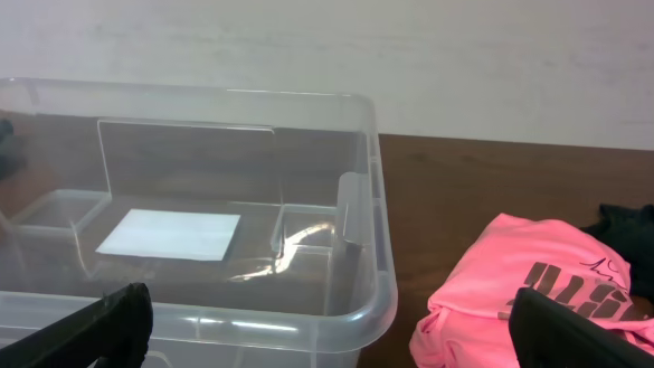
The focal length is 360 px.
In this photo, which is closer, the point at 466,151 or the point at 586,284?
the point at 586,284

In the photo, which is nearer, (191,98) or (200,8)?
(191,98)

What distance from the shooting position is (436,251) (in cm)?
36.7

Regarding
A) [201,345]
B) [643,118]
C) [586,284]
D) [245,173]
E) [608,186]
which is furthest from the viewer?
[643,118]

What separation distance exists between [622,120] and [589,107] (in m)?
0.059

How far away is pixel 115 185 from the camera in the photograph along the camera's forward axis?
414 millimetres

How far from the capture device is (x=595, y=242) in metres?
0.313

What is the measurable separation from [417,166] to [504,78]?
0.642 ft

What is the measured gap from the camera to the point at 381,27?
52.2cm

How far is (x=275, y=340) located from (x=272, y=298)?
16.3cm

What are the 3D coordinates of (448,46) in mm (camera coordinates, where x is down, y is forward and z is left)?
(-202, 529, -180)

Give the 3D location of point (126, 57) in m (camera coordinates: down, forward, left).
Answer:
(-0.202, 0.579, 0.320)

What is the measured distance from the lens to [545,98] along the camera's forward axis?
1.822 ft

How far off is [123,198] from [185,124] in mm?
128

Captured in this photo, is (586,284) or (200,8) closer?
(586,284)

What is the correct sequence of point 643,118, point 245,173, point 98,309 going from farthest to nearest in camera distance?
point 643,118
point 245,173
point 98,309

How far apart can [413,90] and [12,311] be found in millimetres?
536

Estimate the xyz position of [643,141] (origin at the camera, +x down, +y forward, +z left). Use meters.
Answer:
(-0.069, 0.575, -0.512)

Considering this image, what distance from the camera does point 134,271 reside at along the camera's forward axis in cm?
32.5

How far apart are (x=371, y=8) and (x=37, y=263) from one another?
492mm

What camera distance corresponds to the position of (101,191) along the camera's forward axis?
42.0 centimetres

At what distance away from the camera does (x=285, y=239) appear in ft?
1.215

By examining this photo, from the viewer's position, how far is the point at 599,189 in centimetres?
47.8
